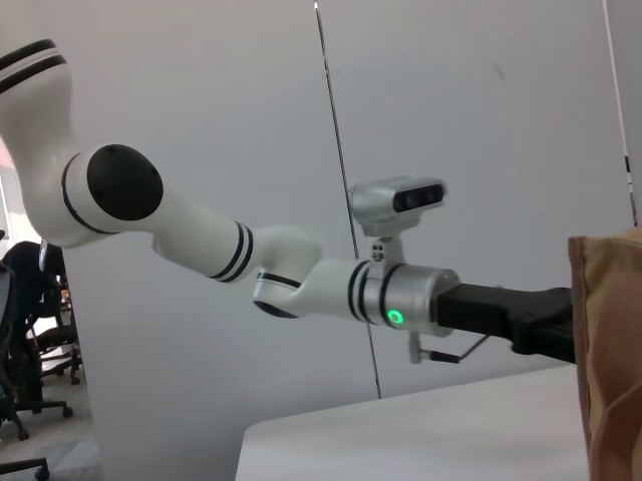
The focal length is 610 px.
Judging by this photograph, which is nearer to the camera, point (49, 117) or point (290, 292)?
point (49, 117)

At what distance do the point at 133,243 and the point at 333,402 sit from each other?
35.8cm

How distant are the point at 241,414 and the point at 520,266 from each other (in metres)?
0.448

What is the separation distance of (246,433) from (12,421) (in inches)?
151.90

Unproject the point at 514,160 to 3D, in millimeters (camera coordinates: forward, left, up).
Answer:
(861, -263, 115)

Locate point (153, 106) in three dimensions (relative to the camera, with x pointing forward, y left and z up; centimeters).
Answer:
(80.7, 23.0, 17.9)

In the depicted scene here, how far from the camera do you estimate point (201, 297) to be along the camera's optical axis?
2.781ft

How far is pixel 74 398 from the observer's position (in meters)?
4.415

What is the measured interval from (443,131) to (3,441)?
381.1 cm

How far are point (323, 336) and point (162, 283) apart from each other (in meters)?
0.237

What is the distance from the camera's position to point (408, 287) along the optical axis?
52.5cm

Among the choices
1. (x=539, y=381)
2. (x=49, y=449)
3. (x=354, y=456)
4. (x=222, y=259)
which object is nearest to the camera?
(x=222, y=259)

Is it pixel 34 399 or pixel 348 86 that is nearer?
pixel 348 86

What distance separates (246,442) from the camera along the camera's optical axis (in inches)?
30.57

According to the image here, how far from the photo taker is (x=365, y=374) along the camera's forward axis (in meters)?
0.873

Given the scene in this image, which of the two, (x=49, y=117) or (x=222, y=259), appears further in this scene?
(x=222, y=259)

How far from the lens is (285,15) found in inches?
32.21

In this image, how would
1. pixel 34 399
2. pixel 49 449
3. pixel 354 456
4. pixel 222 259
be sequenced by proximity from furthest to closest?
1. pixel 34 399
2. pixel 49 449
3. pixel 354 456
4. pixel 222 259

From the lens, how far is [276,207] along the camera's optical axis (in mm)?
829

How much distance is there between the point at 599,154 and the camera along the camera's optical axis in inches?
34.32

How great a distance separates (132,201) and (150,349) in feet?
1.360

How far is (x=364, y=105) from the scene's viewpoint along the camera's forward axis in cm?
83.4

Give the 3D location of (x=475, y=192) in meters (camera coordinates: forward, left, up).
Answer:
(0.858, -0.209, 0.069)
